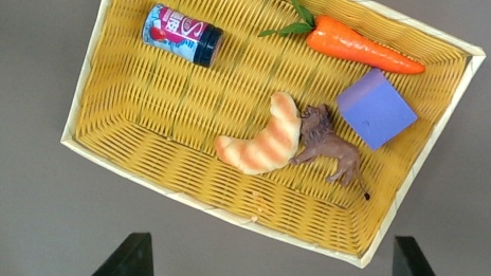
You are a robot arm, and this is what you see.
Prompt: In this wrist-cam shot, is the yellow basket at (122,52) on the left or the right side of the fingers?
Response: Left.

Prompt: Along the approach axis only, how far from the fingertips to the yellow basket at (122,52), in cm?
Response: Around 32.3 centimetres.

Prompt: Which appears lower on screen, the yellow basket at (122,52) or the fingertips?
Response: The fingertips.

